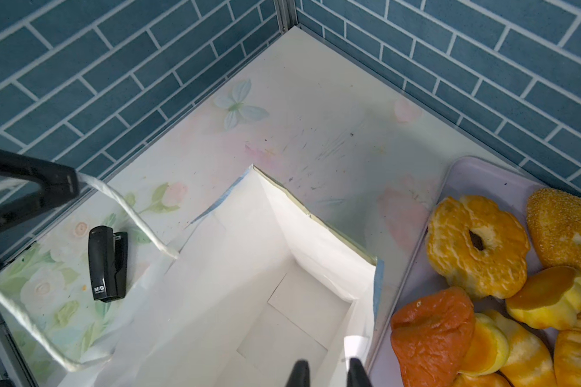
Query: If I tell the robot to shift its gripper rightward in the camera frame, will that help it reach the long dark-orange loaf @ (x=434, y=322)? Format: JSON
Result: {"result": "yes"}
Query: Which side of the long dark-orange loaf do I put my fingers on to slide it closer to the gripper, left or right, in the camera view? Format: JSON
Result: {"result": "right"}
